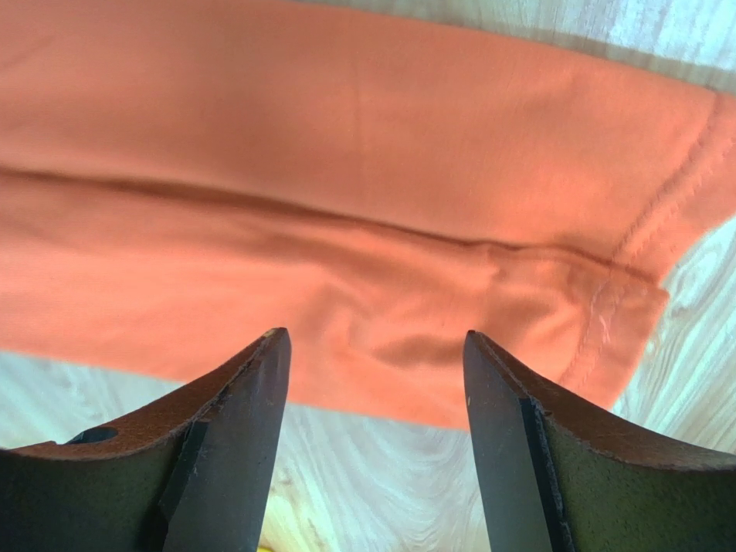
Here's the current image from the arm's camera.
Looking at this photo, what's the depth of the point at (663, 413)? I need it in cm. Roughly is fine. Leave out the unit. Answer: 22
Please tell me the depth of the point at (540, 340) as seen from the camera. I need it in cm. Roughly is fine. Leave out the unit. Answer: 19
Which of the point at (287, 526) and the point at (137, 178) is the camera farther from? Answer: point at (287, 526)
Depth-wise, the point at (97, 105) or the point at (355, 518): which comes first? Answer: point at (97, 105)
